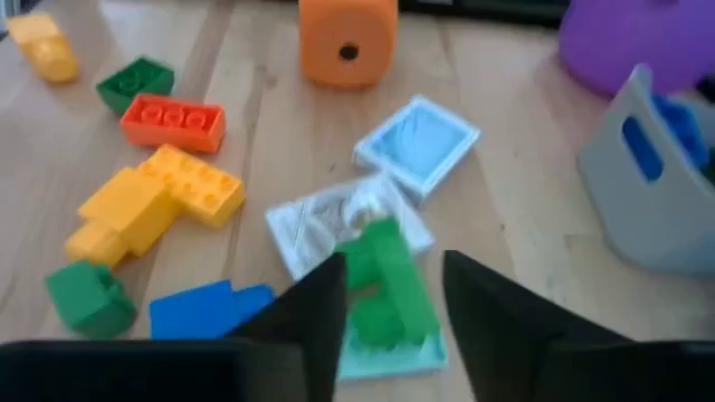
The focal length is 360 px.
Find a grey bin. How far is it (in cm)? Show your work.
Location: (656, 213)
Opposite edges: (606, 112), (693, 271)
Size in pixels = sqrt((693 - 606)^2 + (271 - 112)^2) = 181 px
Actual size: about 13.0 cm
Distance from the camera = focal length * actual size / size in pixels = 360 * 13.0 / 181 = 25.9 cm
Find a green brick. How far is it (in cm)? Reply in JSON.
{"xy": [95, 307], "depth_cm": 17.0}
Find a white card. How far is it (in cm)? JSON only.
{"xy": [418, 144], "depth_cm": 27.9}
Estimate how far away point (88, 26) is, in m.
0.344
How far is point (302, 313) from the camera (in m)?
0.066
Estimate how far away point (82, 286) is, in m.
0.174
